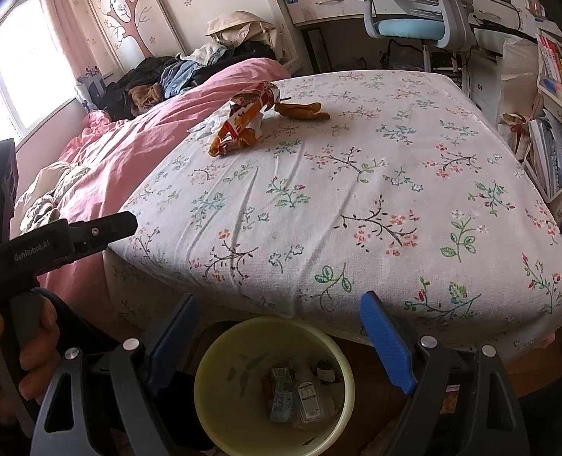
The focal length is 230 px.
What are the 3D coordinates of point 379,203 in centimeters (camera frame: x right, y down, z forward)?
(7.1, -1.8, 15.9)

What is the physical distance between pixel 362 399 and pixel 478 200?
1.468 feet

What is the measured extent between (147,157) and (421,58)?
163.9 centimetres

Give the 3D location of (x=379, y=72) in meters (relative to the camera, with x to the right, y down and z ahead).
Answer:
(0.209, -0.333, 0.383)

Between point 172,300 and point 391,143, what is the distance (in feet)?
1.270

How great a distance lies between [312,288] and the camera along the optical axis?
135 mm

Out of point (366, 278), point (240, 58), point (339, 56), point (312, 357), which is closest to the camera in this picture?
point (366, 278)

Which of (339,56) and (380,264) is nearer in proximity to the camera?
(380,264)

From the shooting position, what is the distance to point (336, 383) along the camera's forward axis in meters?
0.402

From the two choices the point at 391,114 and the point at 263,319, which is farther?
the point at 263,319

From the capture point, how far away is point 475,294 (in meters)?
0.092

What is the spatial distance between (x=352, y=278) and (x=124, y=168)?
42.4 centimetres

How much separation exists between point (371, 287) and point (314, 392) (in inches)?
14.37

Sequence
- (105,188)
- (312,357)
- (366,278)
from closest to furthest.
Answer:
(366,278)
(105,188)
(312,357)

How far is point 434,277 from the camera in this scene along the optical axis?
0.352 ft

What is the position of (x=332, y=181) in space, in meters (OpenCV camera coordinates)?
(0.043, -0.039, 0.192)

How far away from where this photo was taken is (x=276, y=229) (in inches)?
6.74

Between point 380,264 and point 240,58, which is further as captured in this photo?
point 240,58

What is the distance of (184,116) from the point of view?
45.7cm

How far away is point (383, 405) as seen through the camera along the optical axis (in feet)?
1.130

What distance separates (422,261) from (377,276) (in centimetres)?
2.9

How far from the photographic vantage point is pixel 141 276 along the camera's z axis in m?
0.308

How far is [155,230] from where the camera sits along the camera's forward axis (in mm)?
221
